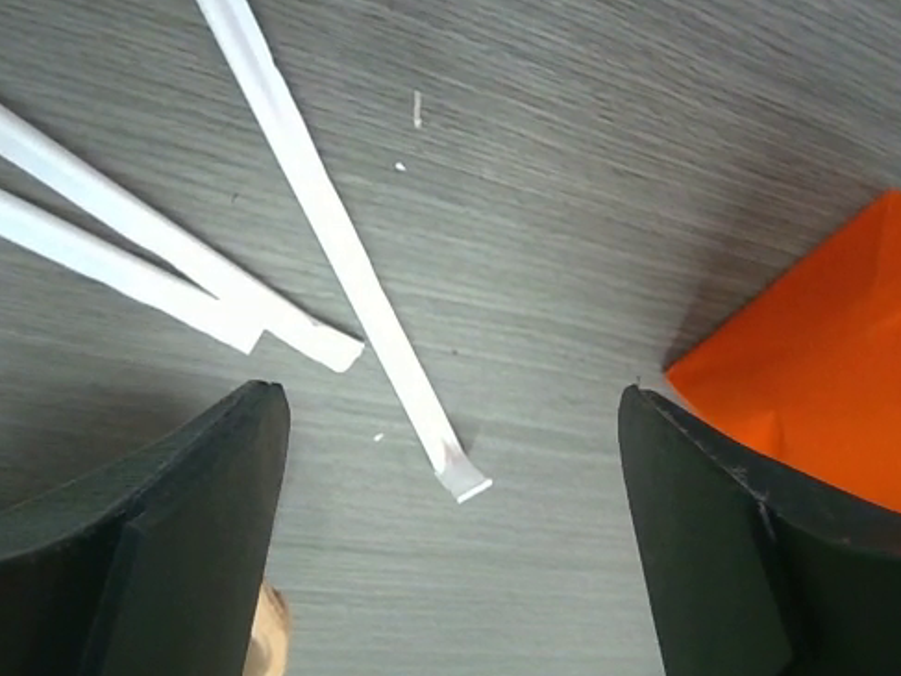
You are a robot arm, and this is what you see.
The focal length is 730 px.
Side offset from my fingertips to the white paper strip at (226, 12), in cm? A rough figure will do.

It comes to 6 cm left.

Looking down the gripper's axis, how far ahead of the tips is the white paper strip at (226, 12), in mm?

100 mm from the fingertips.

